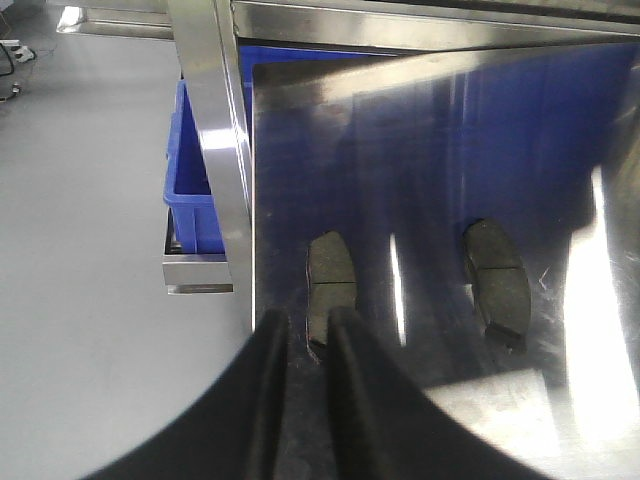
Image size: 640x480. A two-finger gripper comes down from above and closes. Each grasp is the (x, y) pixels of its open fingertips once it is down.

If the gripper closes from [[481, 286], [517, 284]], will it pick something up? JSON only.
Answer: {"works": false, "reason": "too_narrow"}

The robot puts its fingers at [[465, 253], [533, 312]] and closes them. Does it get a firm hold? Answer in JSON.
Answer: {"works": false, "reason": "finger_hits_object"}

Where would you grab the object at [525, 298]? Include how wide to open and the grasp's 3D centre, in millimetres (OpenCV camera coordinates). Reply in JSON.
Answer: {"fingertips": [[453, 271], [543, 291]], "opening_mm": 62, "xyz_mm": [137, 46, 358]}

